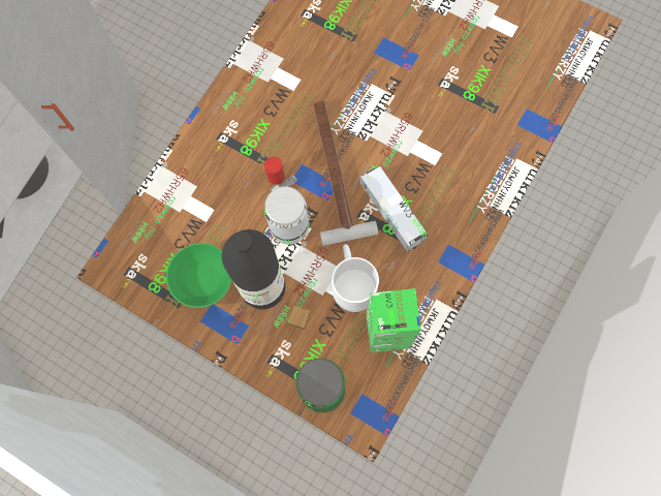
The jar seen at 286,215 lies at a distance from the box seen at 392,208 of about 0.2 meters.
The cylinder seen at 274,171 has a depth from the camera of 1.4 meters.
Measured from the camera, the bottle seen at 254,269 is 1.2 meters away.
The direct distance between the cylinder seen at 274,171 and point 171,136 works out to 1.1 meters.
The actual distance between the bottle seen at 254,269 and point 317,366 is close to 0.2 meters.
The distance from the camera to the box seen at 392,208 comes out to 1.4 meters.
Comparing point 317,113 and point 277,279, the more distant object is point 317,113.
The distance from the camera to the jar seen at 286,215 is 1.4 meters.
